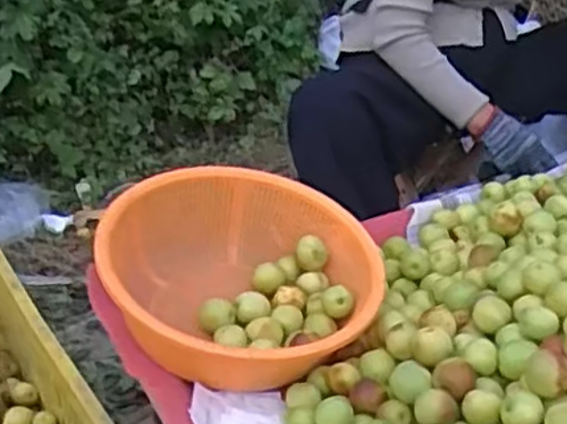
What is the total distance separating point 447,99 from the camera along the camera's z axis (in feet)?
4.416

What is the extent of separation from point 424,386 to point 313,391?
0.103 m

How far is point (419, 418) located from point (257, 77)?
1.637 m

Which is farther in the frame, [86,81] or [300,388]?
[86,81]

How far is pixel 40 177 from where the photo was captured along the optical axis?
2.073 meters

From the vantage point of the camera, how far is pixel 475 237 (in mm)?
921

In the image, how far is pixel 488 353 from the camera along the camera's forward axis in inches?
27.42

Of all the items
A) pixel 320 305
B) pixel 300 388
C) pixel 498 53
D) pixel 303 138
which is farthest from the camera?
pixel 498 53

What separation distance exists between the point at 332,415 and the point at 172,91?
155.3 centimetres

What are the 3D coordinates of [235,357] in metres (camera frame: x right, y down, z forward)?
(-0.040, 0.122, 0.697)

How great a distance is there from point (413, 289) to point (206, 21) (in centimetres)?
140.8

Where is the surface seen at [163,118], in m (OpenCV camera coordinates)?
(-0.304, -0.237, 2.158)

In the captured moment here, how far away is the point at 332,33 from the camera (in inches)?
87.99

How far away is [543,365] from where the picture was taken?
635mm

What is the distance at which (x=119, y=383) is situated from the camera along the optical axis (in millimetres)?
1313

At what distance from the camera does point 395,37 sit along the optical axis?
4.516 feet

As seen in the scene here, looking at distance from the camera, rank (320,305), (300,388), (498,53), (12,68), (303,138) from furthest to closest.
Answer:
(12,68) > (498,53) > (303,138) > (320,305) > (300,388)

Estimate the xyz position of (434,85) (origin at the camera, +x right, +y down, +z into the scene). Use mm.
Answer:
(245, -206, 1345)

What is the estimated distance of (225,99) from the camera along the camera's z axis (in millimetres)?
2116

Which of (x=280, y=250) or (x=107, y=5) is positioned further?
(x=107, y=5)

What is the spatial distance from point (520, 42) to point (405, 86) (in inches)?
9.97

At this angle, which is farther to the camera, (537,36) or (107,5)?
(107,5)

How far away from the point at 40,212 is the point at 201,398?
1.211 meters
